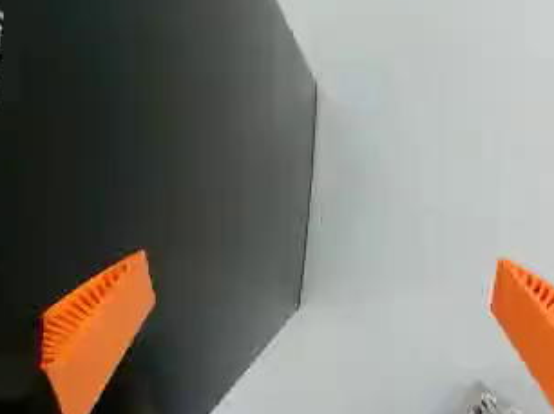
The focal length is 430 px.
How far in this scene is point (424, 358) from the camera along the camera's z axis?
0.83 metres

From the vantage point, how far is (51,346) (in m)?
0.14

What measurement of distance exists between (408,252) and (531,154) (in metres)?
0.30

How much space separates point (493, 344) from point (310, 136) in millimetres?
529

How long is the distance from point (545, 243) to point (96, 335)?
33.19 inches

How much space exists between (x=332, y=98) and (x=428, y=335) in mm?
512

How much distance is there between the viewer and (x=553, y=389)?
13.2cm

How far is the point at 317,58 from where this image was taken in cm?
90.8

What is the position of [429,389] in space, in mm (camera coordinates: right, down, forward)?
(293, 348, 821)

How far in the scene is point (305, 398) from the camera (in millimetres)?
880

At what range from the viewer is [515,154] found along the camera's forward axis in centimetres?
79.4

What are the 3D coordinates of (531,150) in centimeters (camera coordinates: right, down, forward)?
(49.4, -10.7, 78.7)

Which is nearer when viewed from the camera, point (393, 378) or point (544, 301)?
point (544, 301)

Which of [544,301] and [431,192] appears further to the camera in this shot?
[431,192]

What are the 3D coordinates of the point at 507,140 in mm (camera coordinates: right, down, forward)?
(452, -130, 799)

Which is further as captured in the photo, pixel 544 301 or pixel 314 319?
pixel 314 319

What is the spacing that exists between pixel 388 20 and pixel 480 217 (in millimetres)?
448

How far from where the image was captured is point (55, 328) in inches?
5.84

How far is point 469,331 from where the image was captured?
2.640 ft

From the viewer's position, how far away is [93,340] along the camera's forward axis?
14.6 centimetres

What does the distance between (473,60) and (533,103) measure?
145mm
